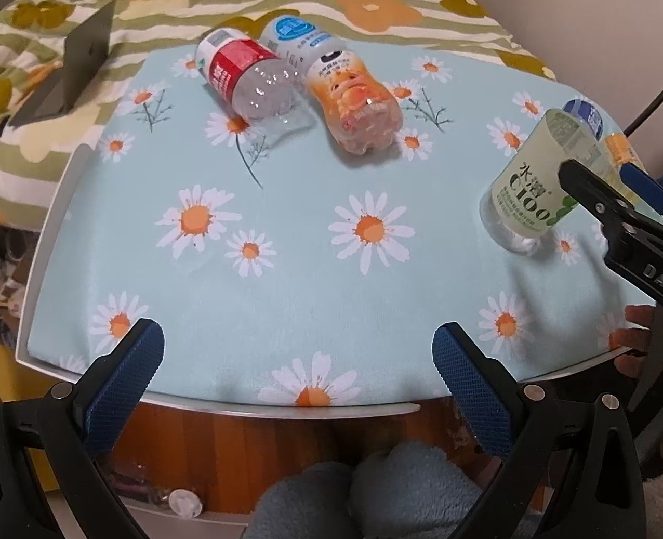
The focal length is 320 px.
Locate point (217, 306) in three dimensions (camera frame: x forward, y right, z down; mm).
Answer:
(207, -76, 26)

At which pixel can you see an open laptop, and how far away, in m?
(79, 64), 0.444 m

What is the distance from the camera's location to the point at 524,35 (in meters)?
0.763

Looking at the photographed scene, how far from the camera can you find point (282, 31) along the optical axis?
0.786 feet

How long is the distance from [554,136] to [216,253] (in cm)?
24.3

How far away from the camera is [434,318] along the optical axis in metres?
0.217

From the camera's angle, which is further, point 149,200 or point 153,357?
point 149,200

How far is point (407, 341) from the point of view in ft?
0.689

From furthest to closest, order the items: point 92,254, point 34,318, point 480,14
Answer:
point 480,14, point 92,254, point 34,318

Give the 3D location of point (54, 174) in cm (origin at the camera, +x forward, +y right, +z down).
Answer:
(48.4, -60.6, -18.9)

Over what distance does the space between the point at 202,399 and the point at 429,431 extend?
0.882 meters

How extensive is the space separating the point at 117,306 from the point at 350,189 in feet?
0.664

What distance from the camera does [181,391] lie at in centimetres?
18.3

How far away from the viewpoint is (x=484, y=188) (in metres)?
0.262

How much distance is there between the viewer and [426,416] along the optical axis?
0.881 metres

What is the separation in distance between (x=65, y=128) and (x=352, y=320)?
2.405 ft

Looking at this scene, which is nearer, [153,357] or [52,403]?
[52,403]

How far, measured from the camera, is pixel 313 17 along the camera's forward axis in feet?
1.906
